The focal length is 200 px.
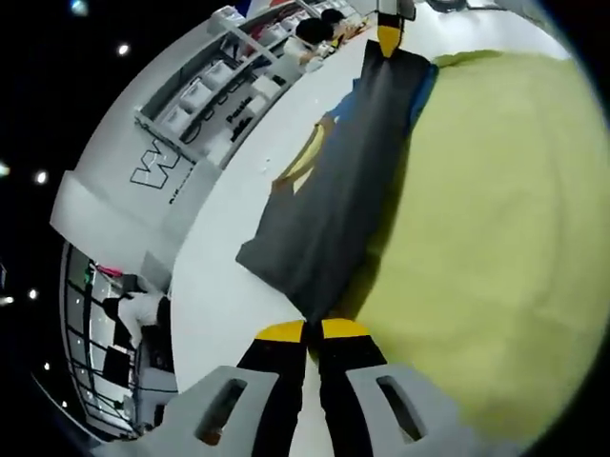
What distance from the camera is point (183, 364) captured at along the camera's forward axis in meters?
0.252

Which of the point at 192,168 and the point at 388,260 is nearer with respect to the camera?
the point at 388,260

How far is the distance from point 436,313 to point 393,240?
0.052 m

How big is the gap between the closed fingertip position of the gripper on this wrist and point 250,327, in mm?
86

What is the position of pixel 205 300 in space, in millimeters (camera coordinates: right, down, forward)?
(-172, 119, 287)

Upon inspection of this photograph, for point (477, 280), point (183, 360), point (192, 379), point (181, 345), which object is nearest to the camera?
point (477, 280)

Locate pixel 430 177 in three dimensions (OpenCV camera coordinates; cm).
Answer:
(8.0, -3.4, 11.4)

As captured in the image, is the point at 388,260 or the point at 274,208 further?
the point at 274,208

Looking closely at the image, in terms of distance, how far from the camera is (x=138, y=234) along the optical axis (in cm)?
164.6

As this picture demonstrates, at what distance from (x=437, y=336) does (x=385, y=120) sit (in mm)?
156

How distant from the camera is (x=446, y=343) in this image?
6.6 centimetres

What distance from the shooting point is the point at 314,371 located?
0.105 meters

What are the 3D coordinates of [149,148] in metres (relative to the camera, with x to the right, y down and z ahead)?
(-1.951, -0.980, 1.732)

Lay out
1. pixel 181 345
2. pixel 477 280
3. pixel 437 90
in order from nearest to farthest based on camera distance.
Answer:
pixel 477 280
pixel 437 90
pixel 181 345

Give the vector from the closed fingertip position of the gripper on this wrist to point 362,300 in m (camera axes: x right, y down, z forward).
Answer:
(0.034, -0.008, -0.014)

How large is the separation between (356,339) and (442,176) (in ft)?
0.359

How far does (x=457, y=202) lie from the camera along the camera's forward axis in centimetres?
9.3

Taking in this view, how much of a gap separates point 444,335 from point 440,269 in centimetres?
3.4

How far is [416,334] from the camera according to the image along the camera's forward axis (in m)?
0.079

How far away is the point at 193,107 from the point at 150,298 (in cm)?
189.5

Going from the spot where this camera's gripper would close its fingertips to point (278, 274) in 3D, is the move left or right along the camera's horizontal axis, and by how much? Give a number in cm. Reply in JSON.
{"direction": "left", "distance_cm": 2.2}

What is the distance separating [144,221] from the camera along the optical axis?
1816mm

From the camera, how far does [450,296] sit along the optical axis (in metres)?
0.076

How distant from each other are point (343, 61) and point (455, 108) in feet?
1.924

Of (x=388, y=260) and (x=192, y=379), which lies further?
(x=192, y=379)

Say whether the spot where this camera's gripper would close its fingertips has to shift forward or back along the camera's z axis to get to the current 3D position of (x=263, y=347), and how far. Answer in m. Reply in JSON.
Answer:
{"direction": "back", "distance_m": 0.048}

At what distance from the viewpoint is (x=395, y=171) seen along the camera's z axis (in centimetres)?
13.7
